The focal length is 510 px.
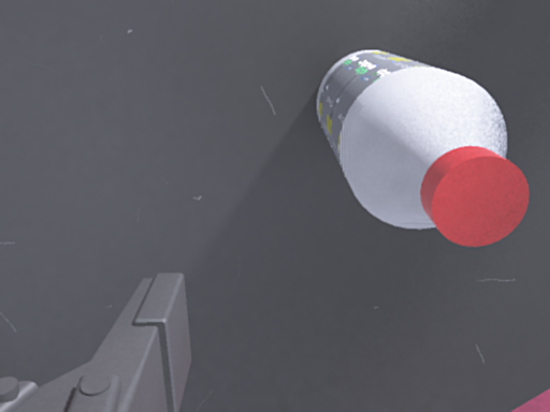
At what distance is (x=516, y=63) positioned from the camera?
12.98 inches

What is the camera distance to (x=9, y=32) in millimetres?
320

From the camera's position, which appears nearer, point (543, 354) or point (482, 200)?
point (482, 200)

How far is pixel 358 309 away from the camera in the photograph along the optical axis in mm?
393

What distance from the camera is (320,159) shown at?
351mm

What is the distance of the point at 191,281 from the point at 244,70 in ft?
0.53

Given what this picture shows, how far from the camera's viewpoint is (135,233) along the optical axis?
369mm

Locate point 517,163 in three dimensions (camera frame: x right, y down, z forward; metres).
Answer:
(0.169, -0.030, 0.353)

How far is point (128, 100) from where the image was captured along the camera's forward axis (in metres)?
0.34

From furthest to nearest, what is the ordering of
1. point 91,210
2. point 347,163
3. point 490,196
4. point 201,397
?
point 201,397 > point 91,210 > point 347,163 > point 490,196

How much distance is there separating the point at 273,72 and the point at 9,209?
0.693ft

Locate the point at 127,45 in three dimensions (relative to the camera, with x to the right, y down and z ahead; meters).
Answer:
(-0.094, -0.102, 0.323)

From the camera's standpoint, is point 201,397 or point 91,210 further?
point 201,397

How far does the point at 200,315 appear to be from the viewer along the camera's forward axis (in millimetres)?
394

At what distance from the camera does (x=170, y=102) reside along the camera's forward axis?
1.102 feet

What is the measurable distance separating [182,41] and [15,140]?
13.3 cm

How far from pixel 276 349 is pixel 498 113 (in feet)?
0.88
